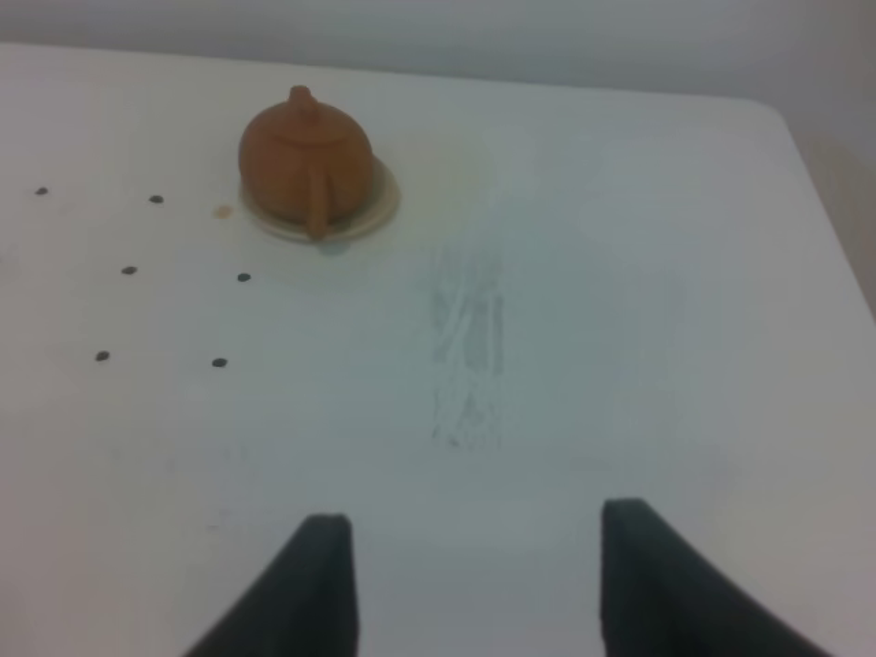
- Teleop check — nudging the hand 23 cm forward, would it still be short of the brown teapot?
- Yes
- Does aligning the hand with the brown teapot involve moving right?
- No
